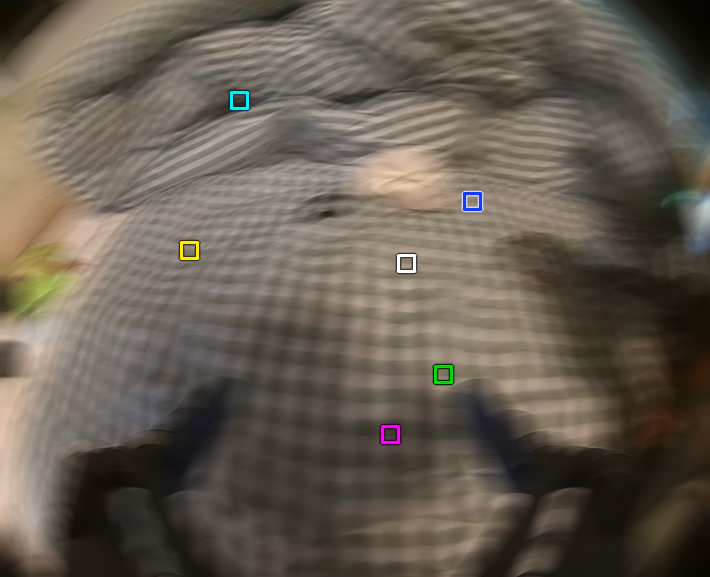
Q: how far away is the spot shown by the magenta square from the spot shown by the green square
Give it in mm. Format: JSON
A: {"value_mm": 51}
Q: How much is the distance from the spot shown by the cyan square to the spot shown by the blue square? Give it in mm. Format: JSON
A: {"value_mm": 351}
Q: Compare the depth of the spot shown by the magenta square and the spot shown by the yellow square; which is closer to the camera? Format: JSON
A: {"value": "spot shown by the magenta square"}
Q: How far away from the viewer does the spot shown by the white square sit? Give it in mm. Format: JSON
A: {"value_mm": 220}
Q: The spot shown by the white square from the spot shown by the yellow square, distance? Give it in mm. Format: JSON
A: {"value_mm": 217}
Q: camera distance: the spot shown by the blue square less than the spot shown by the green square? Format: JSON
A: {"value": false}
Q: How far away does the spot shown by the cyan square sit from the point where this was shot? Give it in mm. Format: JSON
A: {"value_mm": 297}
